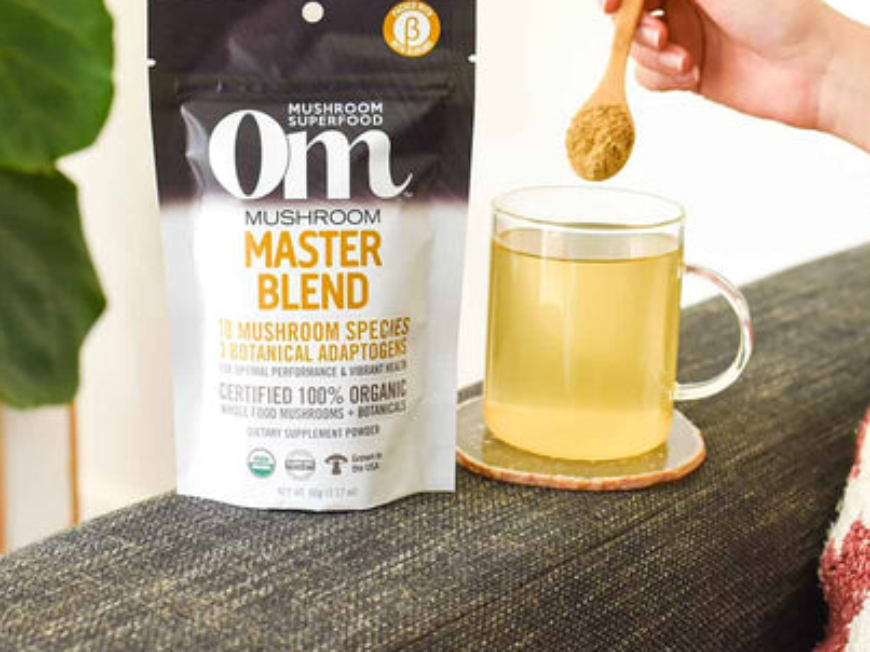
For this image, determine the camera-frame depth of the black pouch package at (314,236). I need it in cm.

The range from the camera to the black pouch package at (314,236) is 86.7 cm.

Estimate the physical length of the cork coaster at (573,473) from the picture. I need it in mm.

Based on the photo, the length of the cork coaster at (573,473) is estimated at 101 mm.

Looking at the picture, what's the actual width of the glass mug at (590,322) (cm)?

The span of the glass mug at (590,322) from edge to edge is 10.8 cm.

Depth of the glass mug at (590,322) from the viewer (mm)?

The distance from the camera to the glass mug at (590,322) is 899 mm.

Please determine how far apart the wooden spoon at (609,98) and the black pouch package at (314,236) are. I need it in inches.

From the wooden spoon at (609,98) to the black pouch package at (314,236) it is 5.3 in.

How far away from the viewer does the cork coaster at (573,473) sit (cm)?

Along the camera's viewing axis, the cork coaster at (573,473) is 90.7 cm out.

